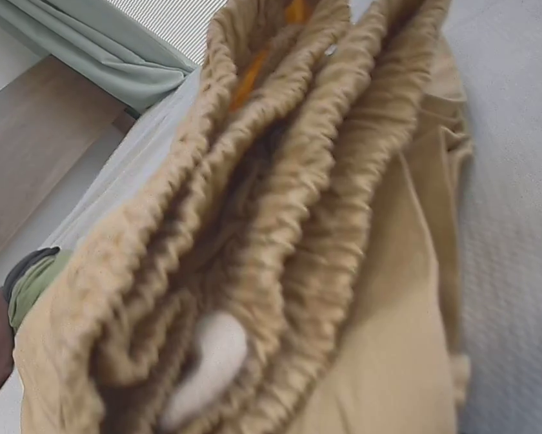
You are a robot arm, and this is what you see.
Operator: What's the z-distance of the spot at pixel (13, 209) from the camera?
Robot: 0.777 m
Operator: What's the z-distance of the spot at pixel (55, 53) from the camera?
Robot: 0.954 m
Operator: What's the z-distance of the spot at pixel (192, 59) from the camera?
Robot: 1.120 m
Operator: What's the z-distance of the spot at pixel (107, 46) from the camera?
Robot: 0.990 m
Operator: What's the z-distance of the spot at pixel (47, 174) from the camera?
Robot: 0.892 m
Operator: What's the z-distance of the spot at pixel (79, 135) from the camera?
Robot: 1.024 m
